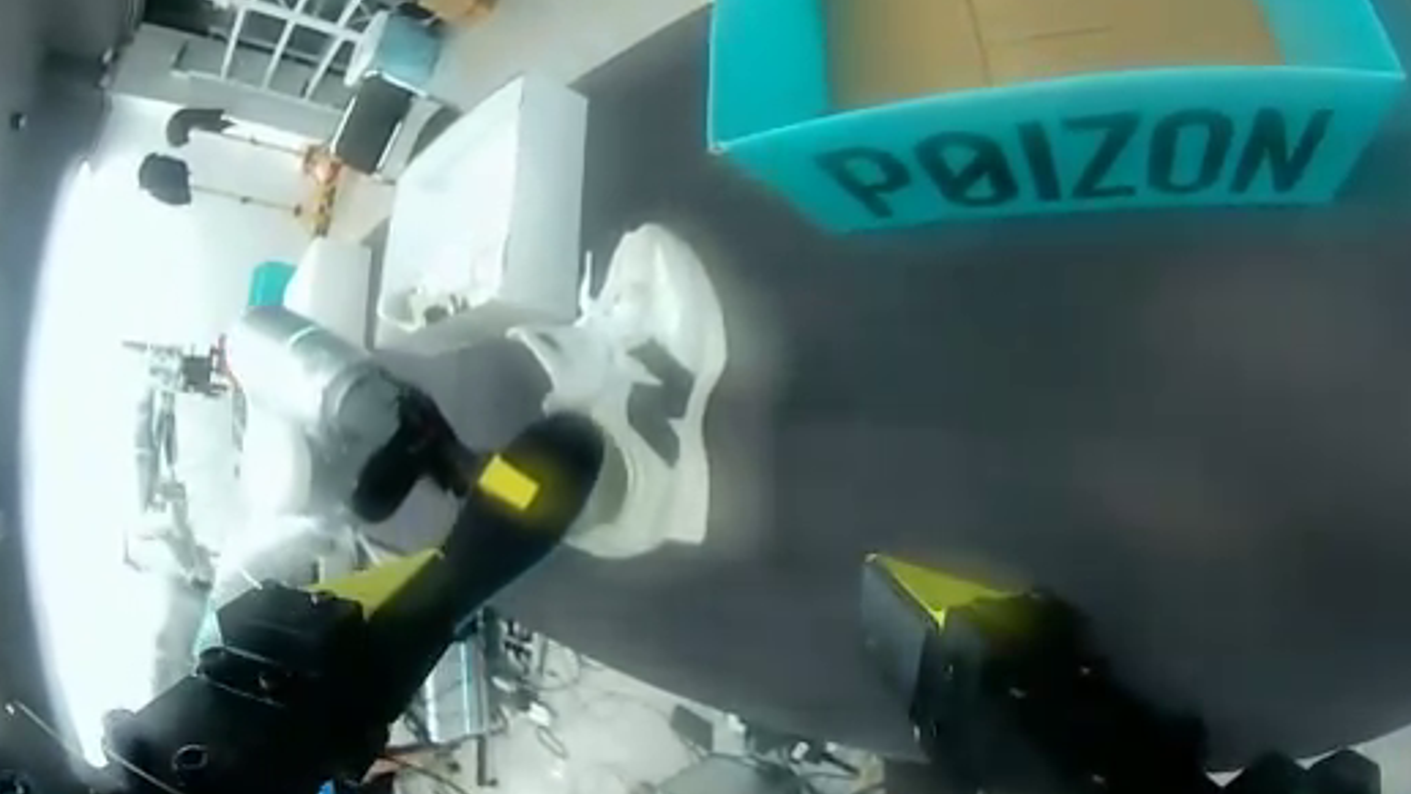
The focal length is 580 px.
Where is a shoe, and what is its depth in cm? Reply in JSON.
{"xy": [639, 364], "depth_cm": 45.5}
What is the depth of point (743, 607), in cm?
44.1
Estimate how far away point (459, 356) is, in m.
0.81
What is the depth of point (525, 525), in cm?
40.4
